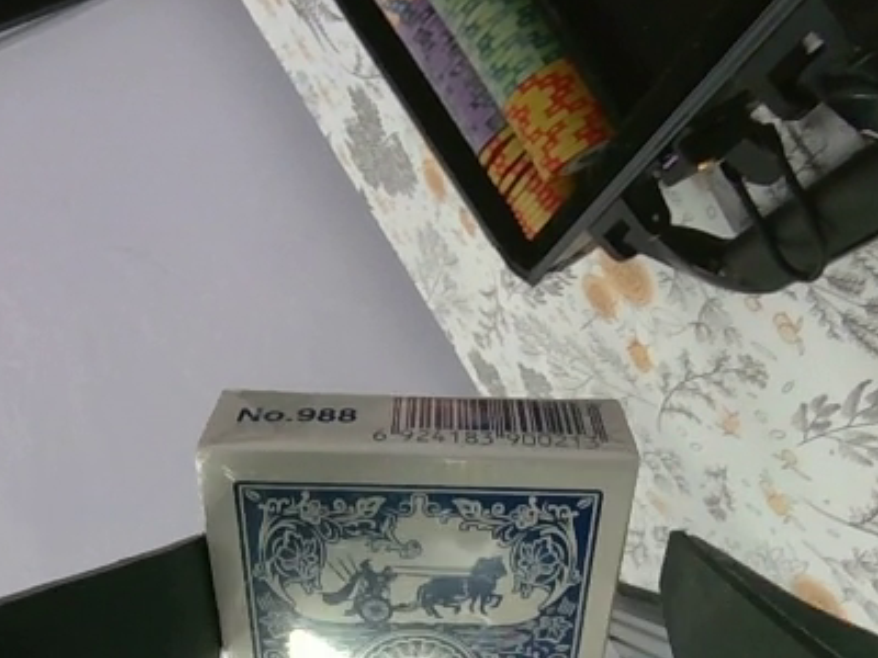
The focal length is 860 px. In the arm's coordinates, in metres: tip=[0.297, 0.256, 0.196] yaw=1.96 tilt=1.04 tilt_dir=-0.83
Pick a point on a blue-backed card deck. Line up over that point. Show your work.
Blue-backed card deck: at (413, 549)
Spot straight below the gripper: (445, 556)
Offset right in the picture ≈ 0.000 m
Offset up in the picture ≈ 0.016 m
Picture right, in the arm's axes = (cos(yaw), sin(yaw)) = (cos(1.96), sin(1.96)) = (-0.379, 0.925)
Picture up, in the arm's axes = (-sin(yaw), cos(yaw)) = (-0.925, -0.379)
Move = offset right × picture right + offset up × picture up = 0.000 × (-0.379, 0.925) + 0.016 × (-0.925, -0.379) = (-0.015, -0.006) m
Target = tip + move = (0.297, 0.256) + (-0.015, -0.006) = (0.282, 0.250) m
Distance to move = √((-0.015)² + (-0.006)²) = 0.016 m
Lined up already (within 0.02 m)? 0.016 < 0.02, so yes
